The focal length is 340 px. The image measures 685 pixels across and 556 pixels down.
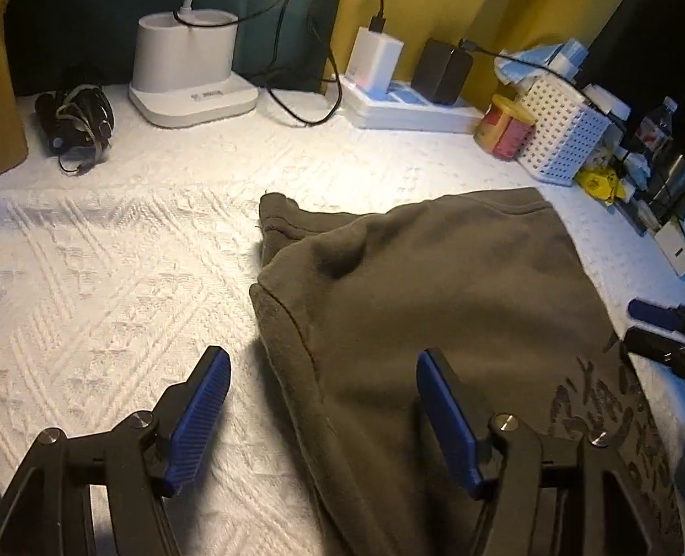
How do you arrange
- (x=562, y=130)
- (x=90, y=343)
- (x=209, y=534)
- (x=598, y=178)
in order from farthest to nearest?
(x=598, y=178), (x=562, y=130), (x=90, y=343), (x=209, y=534)

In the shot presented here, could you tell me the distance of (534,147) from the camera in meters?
0.328

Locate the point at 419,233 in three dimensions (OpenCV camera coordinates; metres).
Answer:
(0.044, -0.025, 0.186)

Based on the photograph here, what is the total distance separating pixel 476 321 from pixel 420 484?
0.277ft

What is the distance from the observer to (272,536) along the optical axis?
9.5 centimetres

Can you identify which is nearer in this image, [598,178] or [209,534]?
[209,534]

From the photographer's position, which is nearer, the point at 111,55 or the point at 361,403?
the point at 361,403

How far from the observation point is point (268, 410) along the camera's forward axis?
4.84 inches

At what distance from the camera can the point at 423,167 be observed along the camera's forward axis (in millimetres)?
274

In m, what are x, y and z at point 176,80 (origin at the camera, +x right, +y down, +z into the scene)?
(-0.132, -0.158, 0.214)

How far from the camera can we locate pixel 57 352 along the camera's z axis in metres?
0.102

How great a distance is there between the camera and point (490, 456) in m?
0.065

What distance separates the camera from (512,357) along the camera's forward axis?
156mm

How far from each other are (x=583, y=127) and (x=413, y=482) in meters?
0.387

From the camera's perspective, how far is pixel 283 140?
23.8cm

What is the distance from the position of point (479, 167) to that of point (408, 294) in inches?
8.65

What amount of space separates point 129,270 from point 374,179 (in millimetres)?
175

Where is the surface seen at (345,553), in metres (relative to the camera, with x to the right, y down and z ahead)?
(0.003, 0.102, 0.094)

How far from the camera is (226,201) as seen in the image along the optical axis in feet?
0.584

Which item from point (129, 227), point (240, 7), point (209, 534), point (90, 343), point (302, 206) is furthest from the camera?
point (240, 7)

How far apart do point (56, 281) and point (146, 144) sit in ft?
0.392

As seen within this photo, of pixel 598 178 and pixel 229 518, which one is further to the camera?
pixel 598 178

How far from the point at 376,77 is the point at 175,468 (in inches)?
12.49
